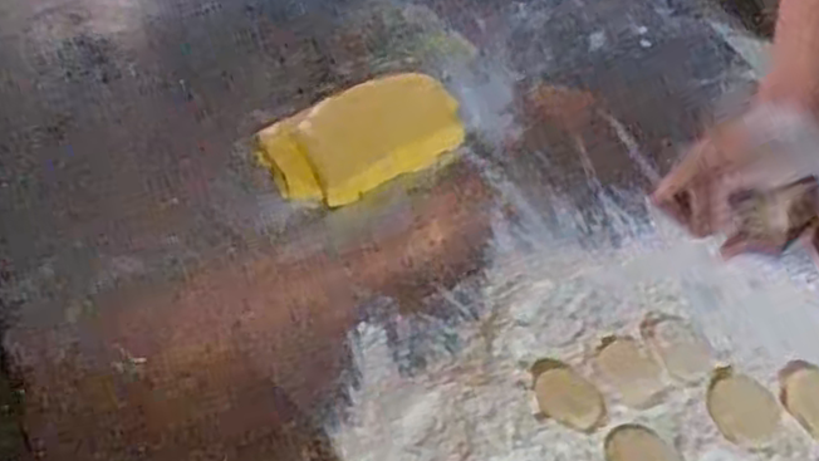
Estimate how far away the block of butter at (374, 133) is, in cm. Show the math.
Edge pixels: (274, 181), (455, 98)
Real span ≈ 15.4 cm
Span in pixels = √((455 − 274)² + (181 − 98)²) = 199 px
Focal length ≈ 840 px
Depth = focal length × real span ÷ span in pixels = 840 × 15.4 ÷ 199 = 65.0 cm
